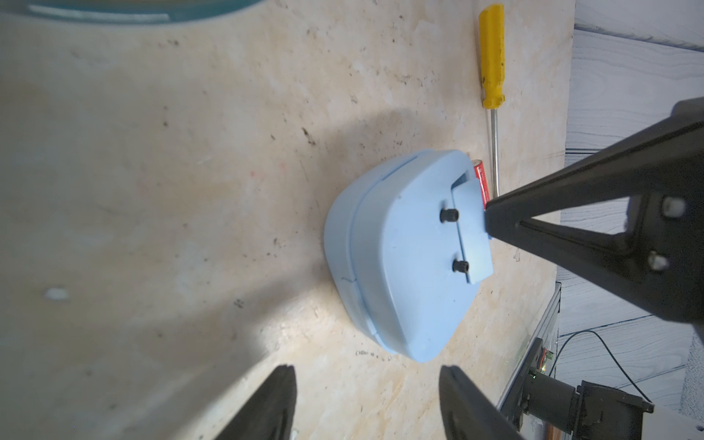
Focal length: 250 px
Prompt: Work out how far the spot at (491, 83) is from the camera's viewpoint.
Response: 20.3 centimetres.

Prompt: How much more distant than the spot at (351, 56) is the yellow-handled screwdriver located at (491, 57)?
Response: 7.9 centimetres.

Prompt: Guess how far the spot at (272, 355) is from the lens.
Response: 10.5 centimetres.

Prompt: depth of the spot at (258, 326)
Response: 9.9 centimetres.

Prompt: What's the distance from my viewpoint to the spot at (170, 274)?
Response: 7.8 centimetres.

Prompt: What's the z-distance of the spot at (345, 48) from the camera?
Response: 11.4 centimetres.

